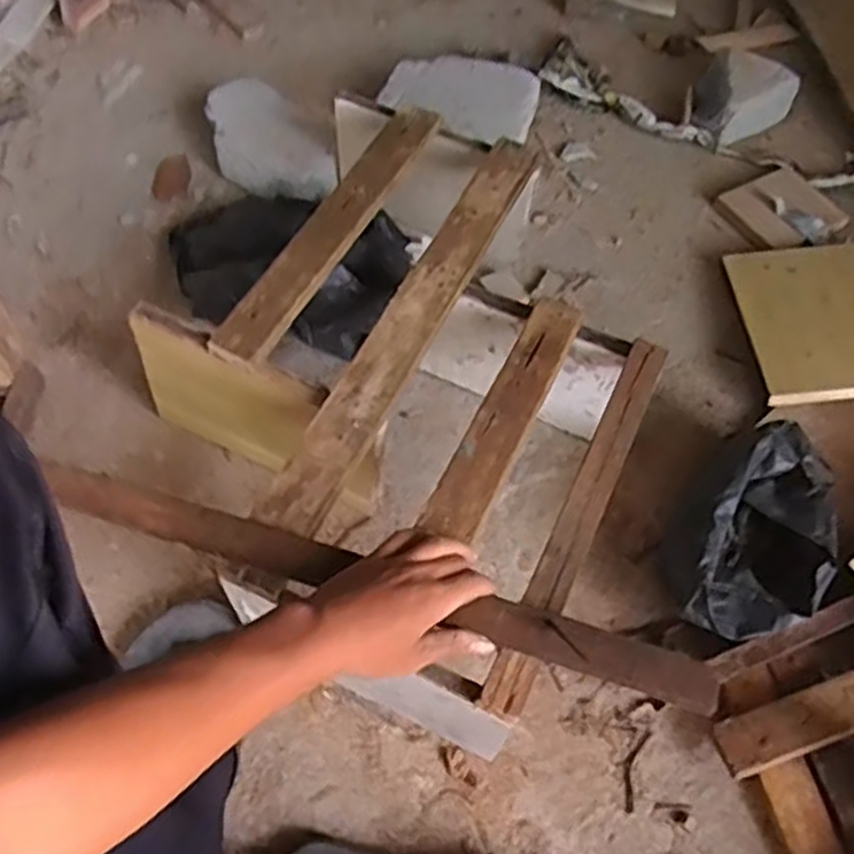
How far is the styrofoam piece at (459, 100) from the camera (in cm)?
109.8
